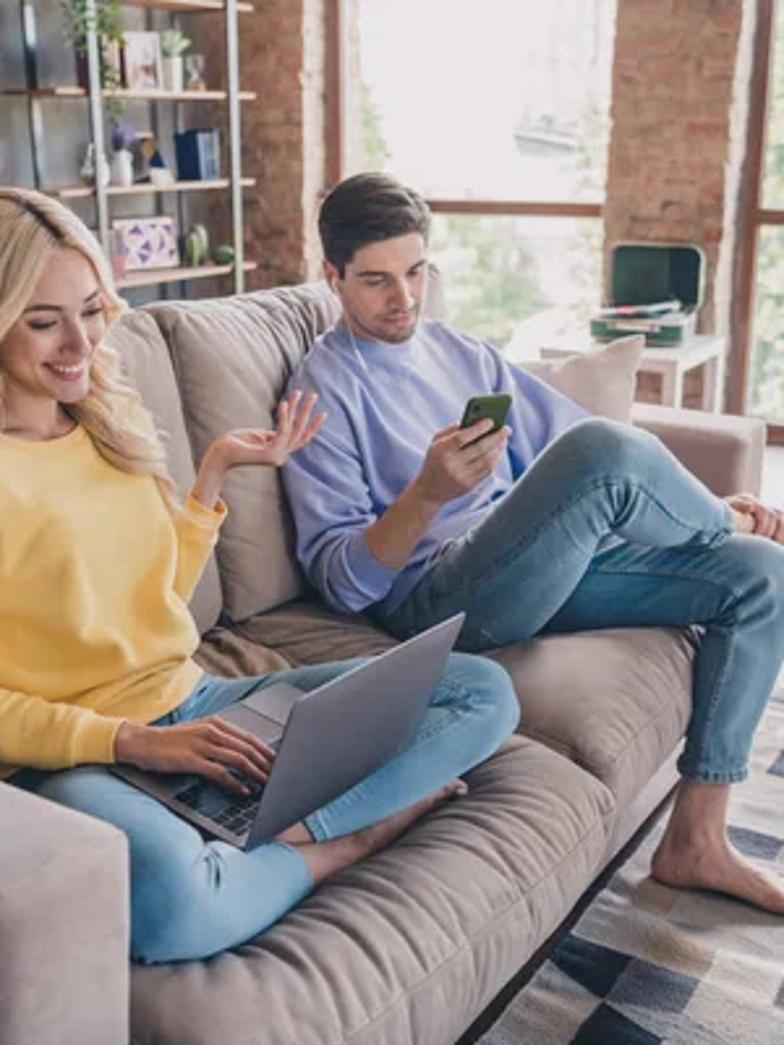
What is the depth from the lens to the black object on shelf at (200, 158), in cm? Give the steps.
Edge pixels: (198, 128), (198, 181)
True size across the line of sight ~ 22.0 cm
Size in pixels = 181 - 128 = 53 px
Focal length ~ 1280 px
Distance = focal length * true size / size in pixels = 1280 * 22.0 / 53 = 531.3 cm
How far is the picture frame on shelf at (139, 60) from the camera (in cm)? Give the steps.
Edge pixels: (141, 30), (142, 89)
True size across the line of sight ~ 23.3 cm
Size in pixels = sqrt((142 - 141)**2 + (89 - 30)**2) = 59 px
Distance = focal length * true size / size in pixels = 1280 * 23.3 / 59 = 505.5 cm
